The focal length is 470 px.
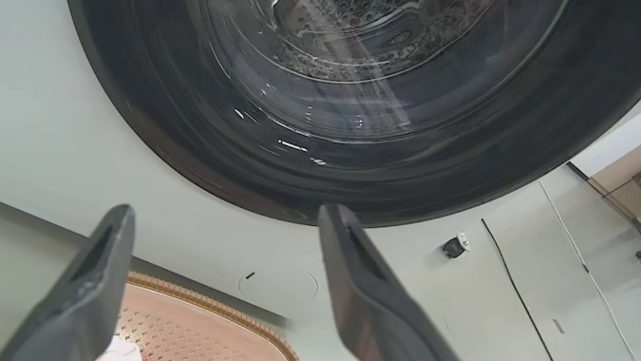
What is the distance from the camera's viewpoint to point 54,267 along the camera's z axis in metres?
0.52

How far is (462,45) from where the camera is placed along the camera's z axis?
18.10 inches

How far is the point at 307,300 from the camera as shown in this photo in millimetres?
627

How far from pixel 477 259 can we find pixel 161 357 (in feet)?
3.56

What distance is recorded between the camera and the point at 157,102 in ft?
1.25

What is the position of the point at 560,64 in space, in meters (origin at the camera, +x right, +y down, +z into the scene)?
(0.198, -0.097, 0.437)

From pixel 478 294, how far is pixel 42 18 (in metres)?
1.18

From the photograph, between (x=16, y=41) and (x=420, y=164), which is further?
(x=420, y=164)

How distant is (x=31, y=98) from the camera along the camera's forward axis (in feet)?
1.26

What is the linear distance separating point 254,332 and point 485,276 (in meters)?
1.02

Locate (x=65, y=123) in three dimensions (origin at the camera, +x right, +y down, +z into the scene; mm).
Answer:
(-240, -56, 406)

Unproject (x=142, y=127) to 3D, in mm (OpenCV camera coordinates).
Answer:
(-155, -47, 389)

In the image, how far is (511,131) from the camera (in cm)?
47.1

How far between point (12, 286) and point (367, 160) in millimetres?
418

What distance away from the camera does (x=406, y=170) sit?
19.16 inches

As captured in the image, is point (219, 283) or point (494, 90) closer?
point (494, 90)

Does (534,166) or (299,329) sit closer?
(534,166)

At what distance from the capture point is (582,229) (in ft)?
7.94

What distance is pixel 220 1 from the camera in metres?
0.38

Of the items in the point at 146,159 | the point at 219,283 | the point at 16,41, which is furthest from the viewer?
the point at 219,283

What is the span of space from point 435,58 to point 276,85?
0.15 metres

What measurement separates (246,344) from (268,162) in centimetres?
20.2

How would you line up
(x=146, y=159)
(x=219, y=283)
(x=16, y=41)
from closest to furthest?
(x=16, y=41) < (x=146, y=159) < (x=219, y=283)
